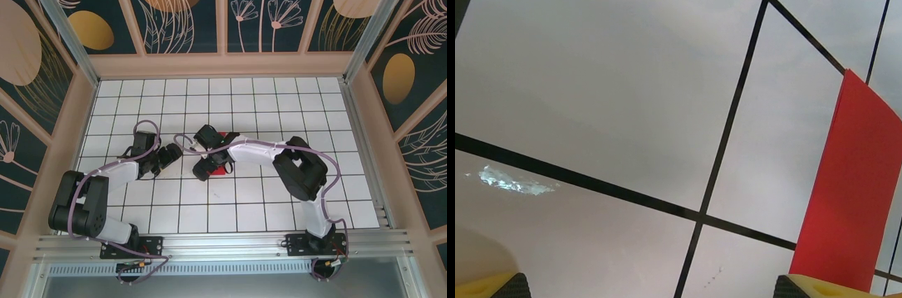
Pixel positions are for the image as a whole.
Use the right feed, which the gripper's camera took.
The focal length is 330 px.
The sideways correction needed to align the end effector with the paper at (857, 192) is 0.128 meters right.
